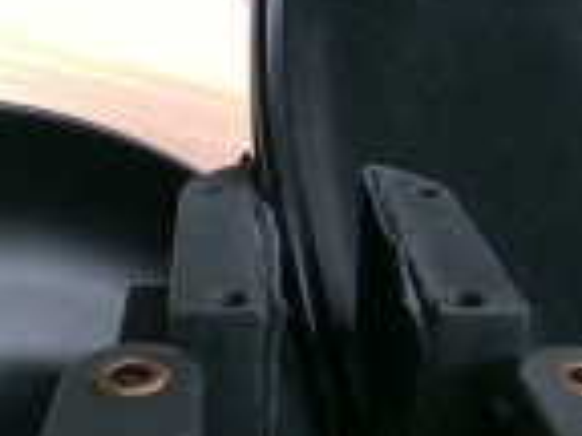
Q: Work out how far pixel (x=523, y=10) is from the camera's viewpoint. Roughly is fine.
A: Along the camera's viewing axis, pixel (x=523, y=10) is 8 inches out.
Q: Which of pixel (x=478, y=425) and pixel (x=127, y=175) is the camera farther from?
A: Of the pair pixel (x=478, y=425) and pixel (x=127, y=175), the one farther out is pixel (x=127, y=175).
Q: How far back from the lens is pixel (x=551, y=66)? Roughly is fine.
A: In this image, the depth of pixel (x=551, y=66) is roughly 8 inches.
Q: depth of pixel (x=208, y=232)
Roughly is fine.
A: Pixel (x=208, y=232) lies at roughly 4 inches from the camera.
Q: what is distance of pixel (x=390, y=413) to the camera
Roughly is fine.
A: Pixel (x=390, y=413) is at a depth of 3 inches.
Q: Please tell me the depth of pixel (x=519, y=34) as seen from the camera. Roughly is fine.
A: Pixel (x=519, y=34) is at a depth of 8 inches.
